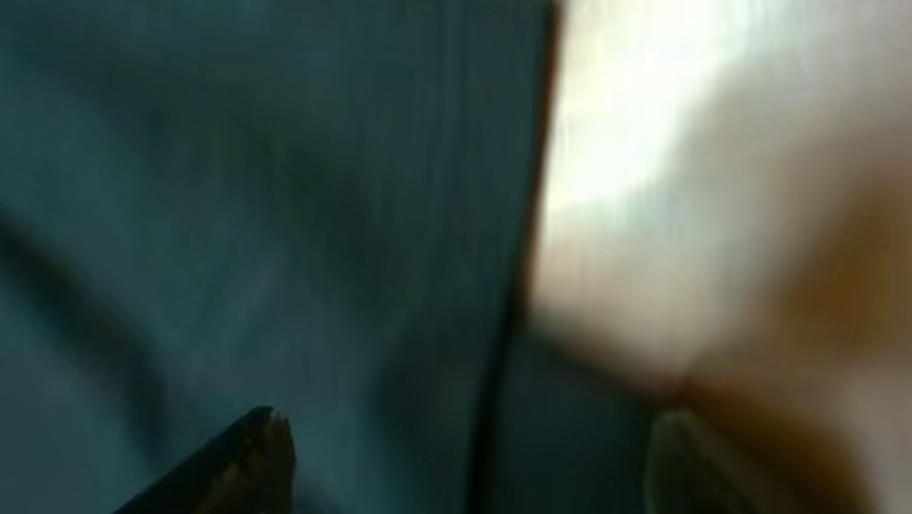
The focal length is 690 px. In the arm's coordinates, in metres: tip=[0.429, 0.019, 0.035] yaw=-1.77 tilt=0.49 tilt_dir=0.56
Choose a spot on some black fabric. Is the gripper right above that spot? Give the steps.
Black fabric: pixel (167, 146)
Where the gripper would land: (543, 356)
Error right in the image ~ -0.106 m
Error up in the image ~ 0.041 m
Image right, in the arm's axes = (cos(yaw), sin(yaw)) = (cos(-1.77), sin(-1.77)) = (-0.198, -0.980)
Image up, in the arm's axes = (-sin(yaw), cos(yaw)) = (0.980, -0.198)
Move = error right * image right + error up * image up = -0.106 * (-0.198, -0.980) + 0.041 * (0.980, -0.198) = (0.061, 0.096) m
Target = tip + move = (0.429, 0.019) + (0.061, 0.096) = (0.490, 0.115) m
Length of the move = sqrt(0.061**2 + 0.096**2) = 0.114 m
Lined up (within 0.02 m)? 0.114 >= 0.02, so no
